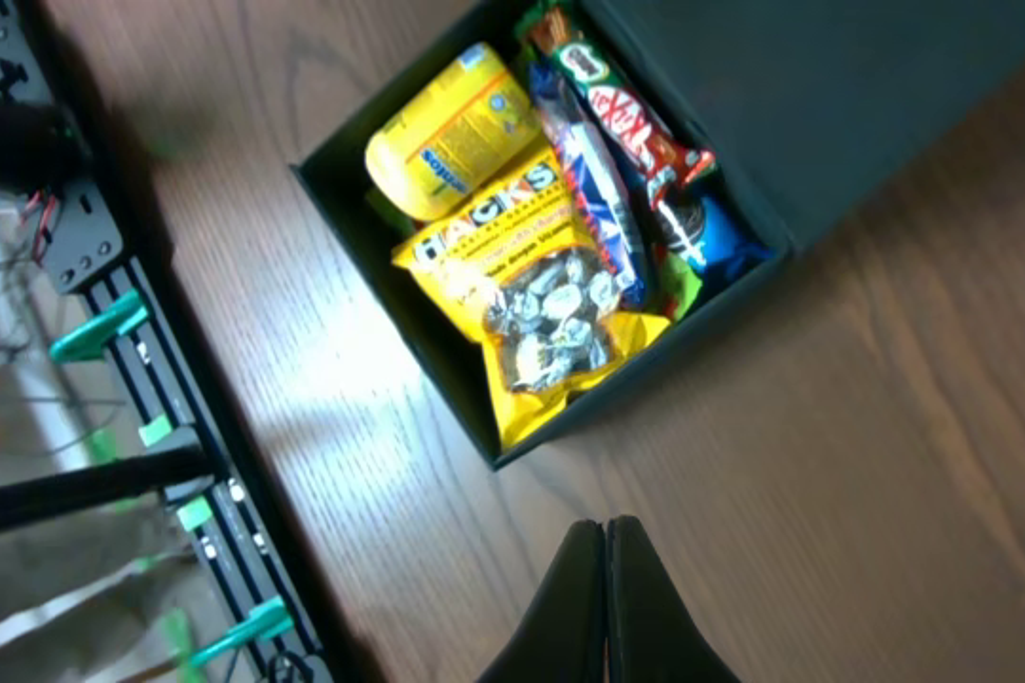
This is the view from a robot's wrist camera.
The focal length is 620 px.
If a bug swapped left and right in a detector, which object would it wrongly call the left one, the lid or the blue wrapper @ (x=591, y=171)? the lid
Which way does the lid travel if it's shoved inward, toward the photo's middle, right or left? left
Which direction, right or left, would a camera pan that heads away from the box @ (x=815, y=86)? left
